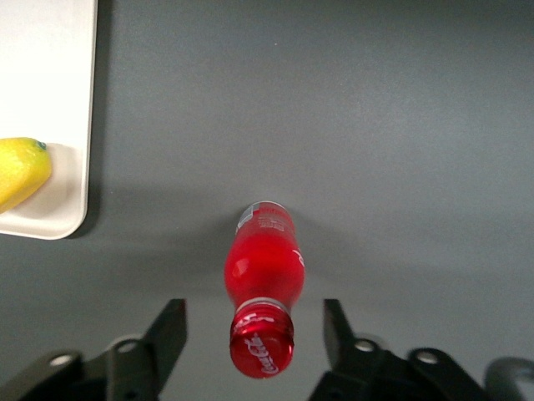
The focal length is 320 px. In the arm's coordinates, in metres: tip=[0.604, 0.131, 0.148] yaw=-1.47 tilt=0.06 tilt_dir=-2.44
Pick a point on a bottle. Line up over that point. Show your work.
Bottle: at (264, 267)
Spot straight below the gripper: (250, 311)
Gap right in the image ≈ 0.007 m
Gap up in the image ≈ 0.013 m
Image right, in the arm's axes = (cos(yaw), sin(yaw)) = (cos(-1.47), sin(-1.47)) = (0.101, -0.995)
Image up, in the arm's axes = (-sin(yaw), cos(yaw)) = (0.995, 0.101)
Move = gap right * image right + gap up * image up = 0.007 * (0.101, -0.995) + 0.013 * (0.995, 0.101) = (0.014, -0.006) m
Goal = tip + move = (0.604, 0.131) + (0.014, -0.006) = (0.618, 0.125) m
Length of the move = sqrt(0.014^2 + (-0.006)^2) = 0.015 m
Already lined up (within 0.02 m)? 0.015 < 0.02, so yes
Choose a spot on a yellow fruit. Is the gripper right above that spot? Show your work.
Yellow fruit: at (25, 158)
Spot straight below the gripper: (250, 311)
Gap right in the image ≈ -0.182 m
Gap up in the image ≈ 0.072 m
Image right, in the arm's axes = (cos(yaw), sin(yaw)) = (cos(-1.47), sin(-1.47)) = (0.101, -0.995)
Image up, in the arm's axes = (-sin(yaw), cos(yaw)) = (0.995, 0.101)
Move = gap right * image right + gap up * image up = -0.182 * (0.101, -0.995) + 0.072 * (0.995, 0.101) = (0.053, 0.188) m
Goal = tip + move = (0.604, 0.131) + (0.053, 0.188) = (0.657, 0.319) m
Length of the move = sqrt(0.053^2 + 0.188^2) = 0.195 m
Lined up (within 0.02 m)? 0.195 >= 0.02, so no
